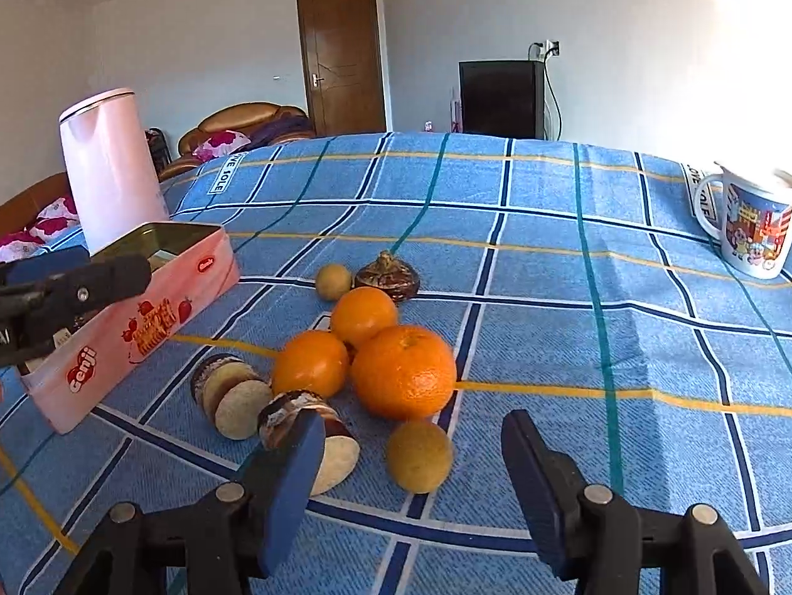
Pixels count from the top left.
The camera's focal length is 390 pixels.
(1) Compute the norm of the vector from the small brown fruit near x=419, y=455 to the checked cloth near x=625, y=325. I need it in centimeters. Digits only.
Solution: 15.4
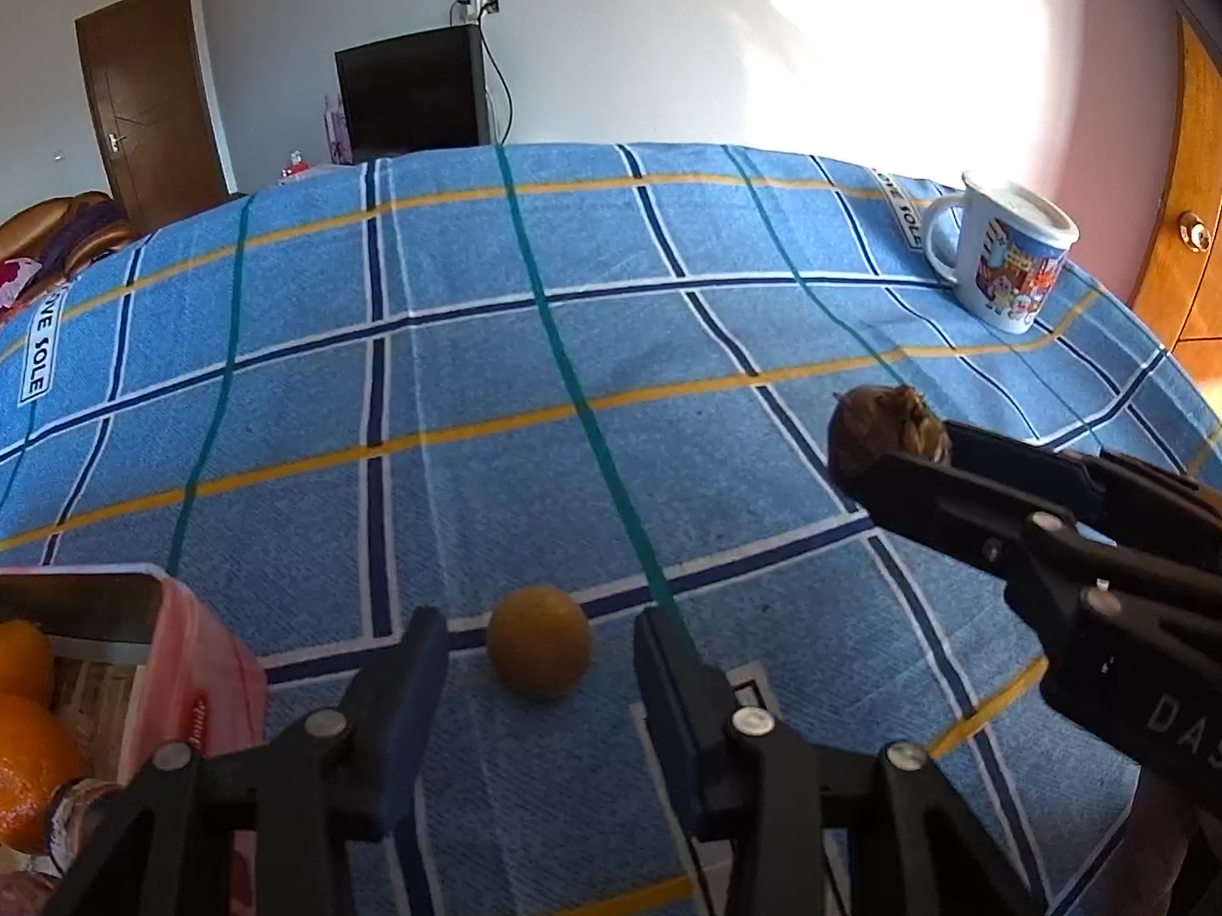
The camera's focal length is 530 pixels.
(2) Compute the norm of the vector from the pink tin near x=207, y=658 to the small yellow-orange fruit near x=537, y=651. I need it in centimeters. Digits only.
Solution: 7.8
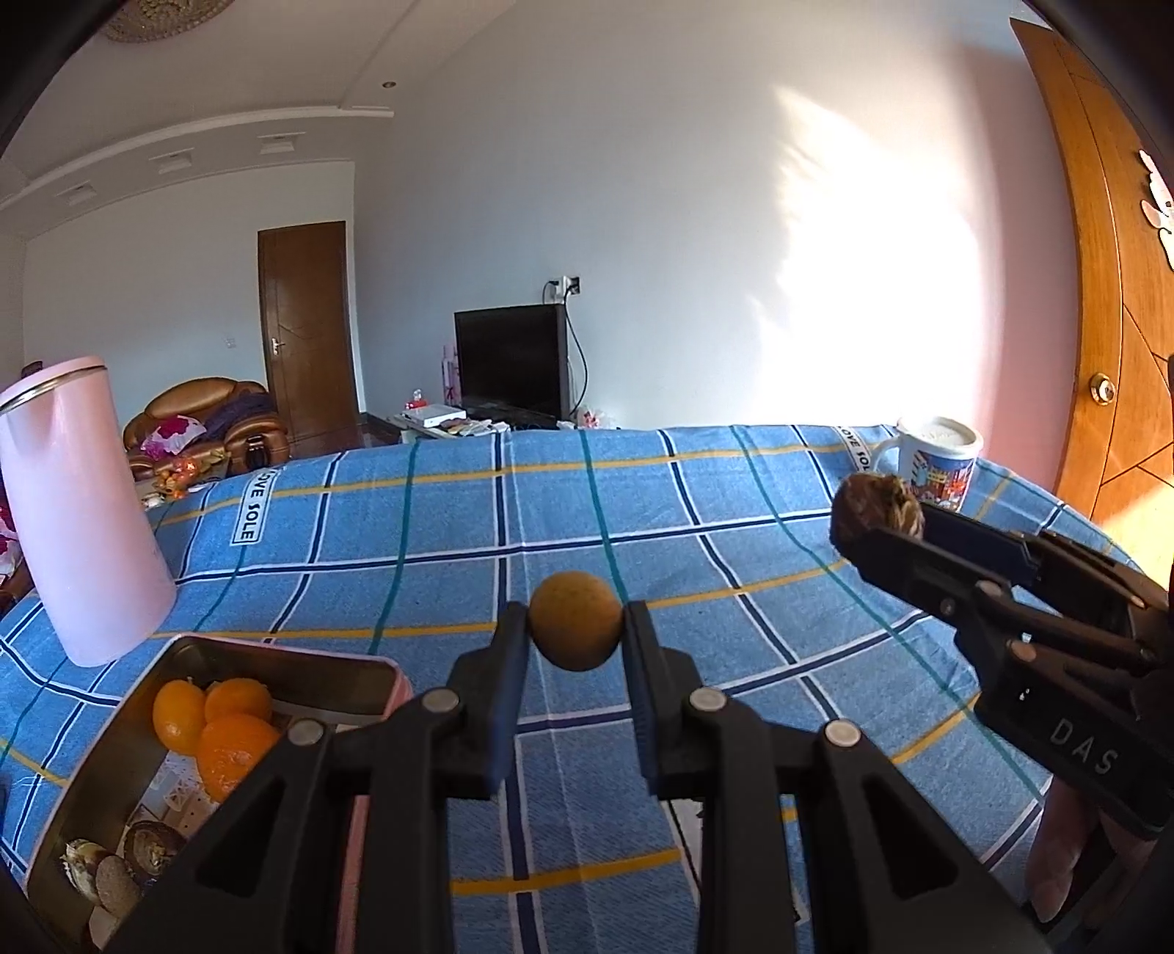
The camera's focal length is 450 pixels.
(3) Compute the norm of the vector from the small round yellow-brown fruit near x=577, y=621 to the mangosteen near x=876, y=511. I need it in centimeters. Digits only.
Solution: 10.2
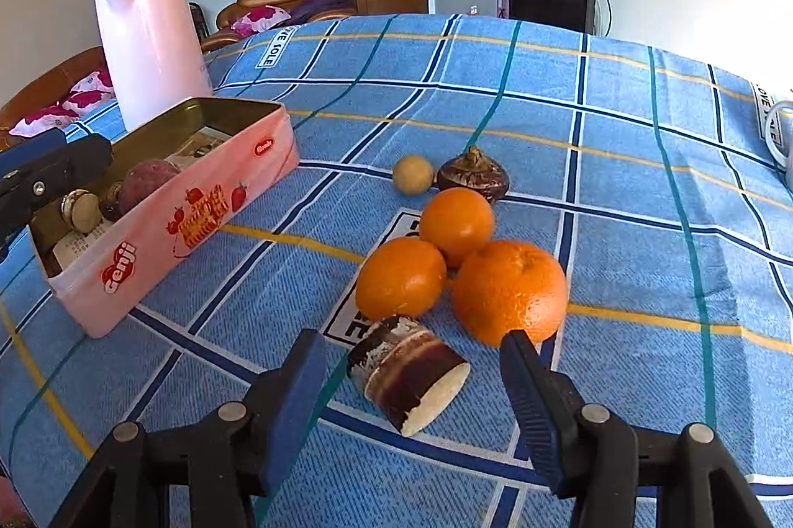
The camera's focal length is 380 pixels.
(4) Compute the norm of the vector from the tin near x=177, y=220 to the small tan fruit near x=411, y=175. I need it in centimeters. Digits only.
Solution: 14.3
